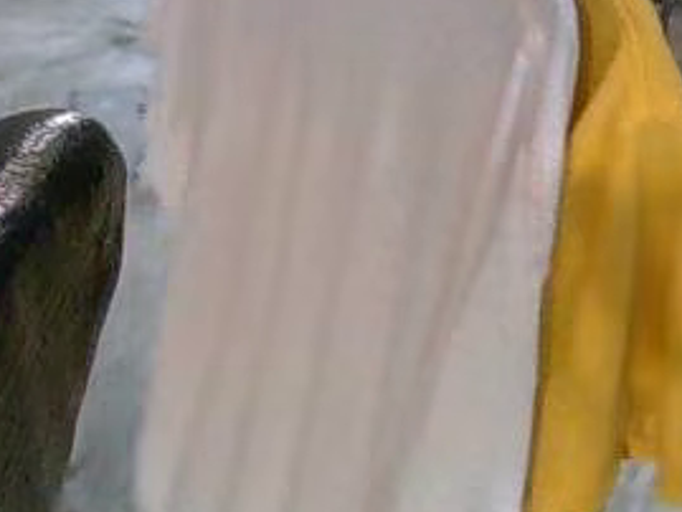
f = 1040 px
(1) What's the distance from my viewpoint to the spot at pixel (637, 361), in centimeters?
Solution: The spot at pixel (637, 361) sits about 40.5 cm away.
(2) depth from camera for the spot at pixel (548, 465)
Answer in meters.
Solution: Around 0.434 m.
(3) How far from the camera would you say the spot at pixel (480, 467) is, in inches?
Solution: The spot at pixel (480, 467) sits about 17.4 in away.
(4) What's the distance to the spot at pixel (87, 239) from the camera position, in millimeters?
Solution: Roughly 90 mm from the viewpoint.
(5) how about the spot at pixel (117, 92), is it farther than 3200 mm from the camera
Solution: no
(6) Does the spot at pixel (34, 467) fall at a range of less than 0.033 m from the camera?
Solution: no
